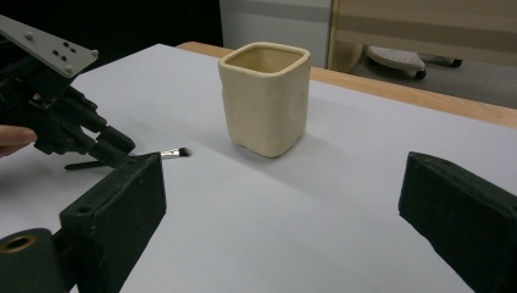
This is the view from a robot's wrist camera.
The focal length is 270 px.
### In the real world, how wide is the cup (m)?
0.094 m.

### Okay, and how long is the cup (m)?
0.134 m.

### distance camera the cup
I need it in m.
0.321 m.

